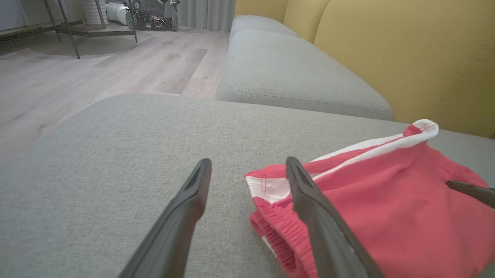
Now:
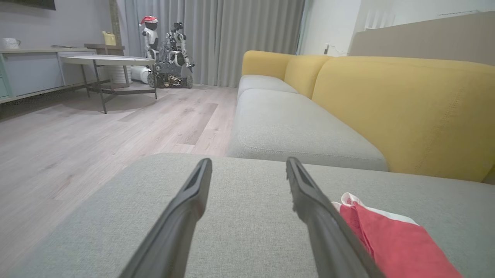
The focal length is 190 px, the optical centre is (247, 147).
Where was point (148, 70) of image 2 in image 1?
[126, 8]
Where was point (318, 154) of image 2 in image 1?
[319, 101]
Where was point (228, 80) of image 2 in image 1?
[220, 23]
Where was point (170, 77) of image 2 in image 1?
[152, 17]
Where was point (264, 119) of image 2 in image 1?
[258, 60]
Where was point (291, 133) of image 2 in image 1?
[289, 75]
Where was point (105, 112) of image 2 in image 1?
[78, 56]
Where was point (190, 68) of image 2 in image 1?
[175, 5]
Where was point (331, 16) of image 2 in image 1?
out of view
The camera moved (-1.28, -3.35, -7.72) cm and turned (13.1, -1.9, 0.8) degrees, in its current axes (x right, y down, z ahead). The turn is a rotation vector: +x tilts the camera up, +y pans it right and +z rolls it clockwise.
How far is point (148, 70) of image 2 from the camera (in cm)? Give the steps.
Match in image 1: (126, 8)
Lens distortion: too large to triangulate
Estimated depth ~ 285.1 cm
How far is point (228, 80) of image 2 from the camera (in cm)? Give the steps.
Match in image 1: (220, 23)
Lens distortion: small
Without the rotation = (220, 23) rotated by (-13.1, 1.9, -0.8) degrees = (228, 78)
Shift in y = 78 - 80 = -2 px, too small to triangulate
Estimated depth ~ 362.9 cm
